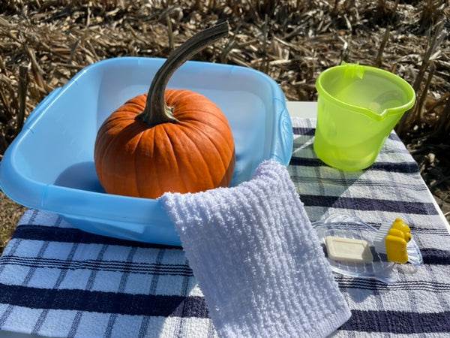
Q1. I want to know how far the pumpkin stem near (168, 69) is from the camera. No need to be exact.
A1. 86 centimetres

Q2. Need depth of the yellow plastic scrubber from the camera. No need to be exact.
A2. 87 centimetres

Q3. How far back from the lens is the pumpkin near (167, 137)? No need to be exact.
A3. 89 centimetres

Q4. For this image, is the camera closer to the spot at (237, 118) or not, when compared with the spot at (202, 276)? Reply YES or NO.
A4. NO

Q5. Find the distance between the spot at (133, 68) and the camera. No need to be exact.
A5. 110 centimetres

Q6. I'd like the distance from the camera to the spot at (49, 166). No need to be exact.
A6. 95 centimetres

